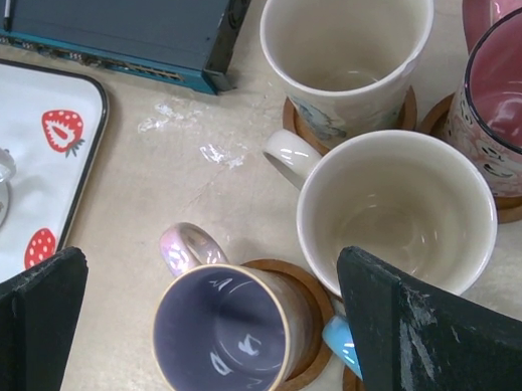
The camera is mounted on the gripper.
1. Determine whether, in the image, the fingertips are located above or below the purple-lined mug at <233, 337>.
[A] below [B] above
[B]
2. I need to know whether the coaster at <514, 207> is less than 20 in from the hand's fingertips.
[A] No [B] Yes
[B]
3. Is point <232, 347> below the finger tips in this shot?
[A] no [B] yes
[B]
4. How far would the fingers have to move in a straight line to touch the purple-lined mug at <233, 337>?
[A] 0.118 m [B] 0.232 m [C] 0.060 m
[B]
